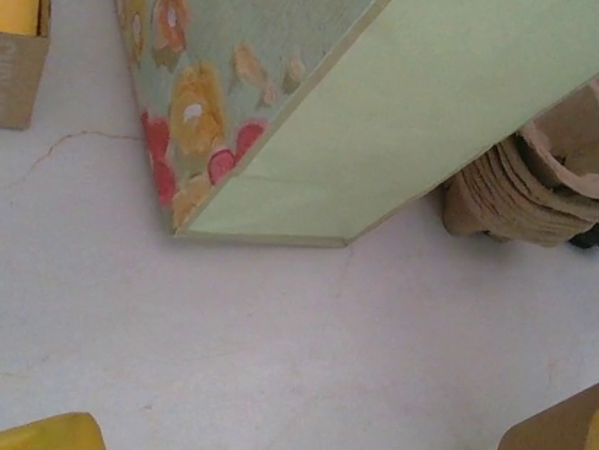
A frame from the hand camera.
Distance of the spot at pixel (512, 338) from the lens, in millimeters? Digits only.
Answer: 362
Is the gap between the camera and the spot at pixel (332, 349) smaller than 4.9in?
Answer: No.
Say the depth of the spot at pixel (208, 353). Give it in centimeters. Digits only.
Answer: 25.4
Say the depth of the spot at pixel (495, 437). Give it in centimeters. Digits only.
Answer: 31.4
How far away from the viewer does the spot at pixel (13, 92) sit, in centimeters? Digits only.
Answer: 23.6
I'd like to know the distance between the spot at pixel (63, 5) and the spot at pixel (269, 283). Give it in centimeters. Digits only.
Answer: 18.1
